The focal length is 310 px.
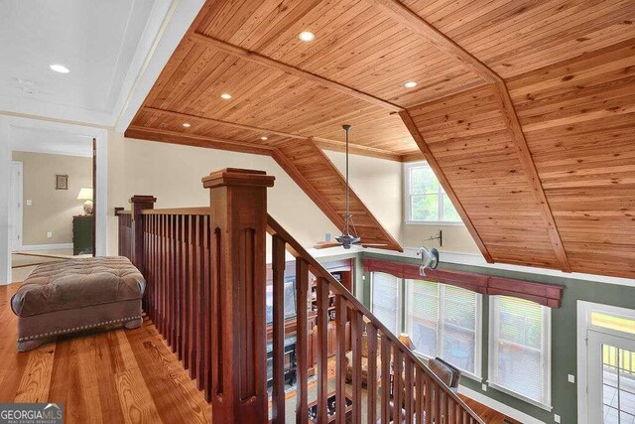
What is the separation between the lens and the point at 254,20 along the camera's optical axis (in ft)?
6.66

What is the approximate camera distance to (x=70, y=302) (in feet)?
6.45

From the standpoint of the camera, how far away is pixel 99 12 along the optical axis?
2.14m

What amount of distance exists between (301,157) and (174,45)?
3.60 m

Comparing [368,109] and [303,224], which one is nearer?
[368,109]

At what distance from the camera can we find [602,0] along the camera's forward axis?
1788mm

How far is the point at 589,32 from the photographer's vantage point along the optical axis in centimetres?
208

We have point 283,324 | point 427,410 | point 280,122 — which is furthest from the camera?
point 280,122

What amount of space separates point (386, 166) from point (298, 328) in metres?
5.62

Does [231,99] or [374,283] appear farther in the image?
[374,283]

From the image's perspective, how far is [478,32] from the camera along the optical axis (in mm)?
2107

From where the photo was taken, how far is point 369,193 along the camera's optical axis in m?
6.21

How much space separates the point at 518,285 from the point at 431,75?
4.25 m

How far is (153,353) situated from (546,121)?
382cm

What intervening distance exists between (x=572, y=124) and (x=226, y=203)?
11.2 ft

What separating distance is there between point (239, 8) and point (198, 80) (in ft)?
4.02

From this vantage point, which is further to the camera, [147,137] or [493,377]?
[493,377]

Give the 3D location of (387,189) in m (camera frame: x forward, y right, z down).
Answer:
(6.58, 1.49, -0.48)

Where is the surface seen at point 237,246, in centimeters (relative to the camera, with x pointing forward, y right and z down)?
(106, -27, 12)

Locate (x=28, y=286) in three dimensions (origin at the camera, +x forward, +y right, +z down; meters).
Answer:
(1.92, -1.79, 0.46)

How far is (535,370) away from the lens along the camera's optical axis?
5.20 meters

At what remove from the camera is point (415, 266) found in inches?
267

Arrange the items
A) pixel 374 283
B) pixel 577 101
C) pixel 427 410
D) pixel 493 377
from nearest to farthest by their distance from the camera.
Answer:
pixel 427 410, pixel 577 101, pixel 493 377, pixel 374 283
